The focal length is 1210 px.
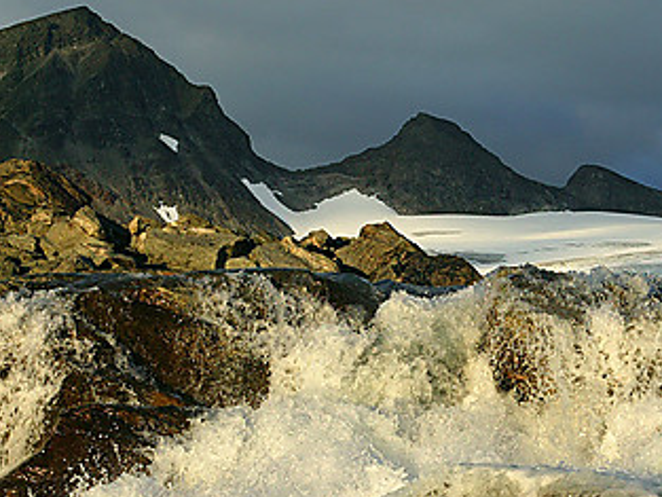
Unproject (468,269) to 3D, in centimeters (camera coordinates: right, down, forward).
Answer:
(477, 75, 4177)

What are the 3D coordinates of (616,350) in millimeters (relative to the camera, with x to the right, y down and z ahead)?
(4298, 1526, 17937)

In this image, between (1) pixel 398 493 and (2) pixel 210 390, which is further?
(2) pixel 210 390

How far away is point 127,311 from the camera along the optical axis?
19.6 meters

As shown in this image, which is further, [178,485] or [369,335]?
[369,335]

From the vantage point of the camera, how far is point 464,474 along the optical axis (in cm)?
1323

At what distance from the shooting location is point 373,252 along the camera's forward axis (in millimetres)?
40721

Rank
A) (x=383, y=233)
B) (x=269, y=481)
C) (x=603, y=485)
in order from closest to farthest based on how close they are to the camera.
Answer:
1. (x=603, y=485)
2. (x=269, y=481)
3. (x=383, y=233)

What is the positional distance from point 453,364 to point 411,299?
1.68m

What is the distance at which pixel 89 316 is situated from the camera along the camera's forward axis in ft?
63.6

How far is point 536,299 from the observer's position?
18.9 metres

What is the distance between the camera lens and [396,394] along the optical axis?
18.5m

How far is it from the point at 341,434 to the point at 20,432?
4937 mm

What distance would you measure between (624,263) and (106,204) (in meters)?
32.3

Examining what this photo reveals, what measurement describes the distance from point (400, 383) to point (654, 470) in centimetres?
488

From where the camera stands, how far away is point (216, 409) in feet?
59.2

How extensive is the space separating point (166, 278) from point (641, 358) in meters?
7.85

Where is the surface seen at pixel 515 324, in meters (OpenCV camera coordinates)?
(2.85, 1.18, 18.57)

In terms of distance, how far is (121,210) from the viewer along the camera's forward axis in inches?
3010

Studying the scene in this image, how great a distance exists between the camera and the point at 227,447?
16.5m

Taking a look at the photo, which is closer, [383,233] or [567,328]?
[567,328]

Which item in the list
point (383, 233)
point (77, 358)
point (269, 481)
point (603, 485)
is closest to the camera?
point (603, 485)

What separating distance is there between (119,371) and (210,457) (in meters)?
3.05
